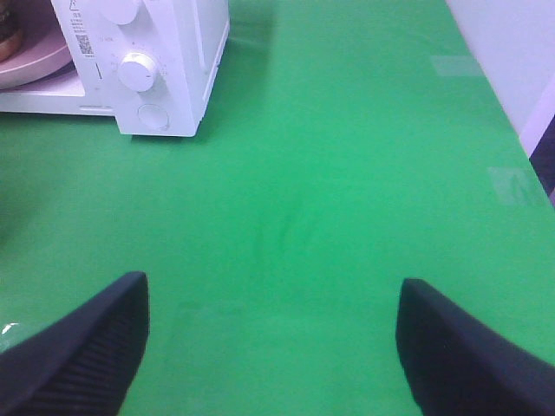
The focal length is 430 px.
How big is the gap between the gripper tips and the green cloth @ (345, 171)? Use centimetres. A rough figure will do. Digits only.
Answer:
40
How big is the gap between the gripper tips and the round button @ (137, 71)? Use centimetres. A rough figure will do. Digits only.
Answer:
38
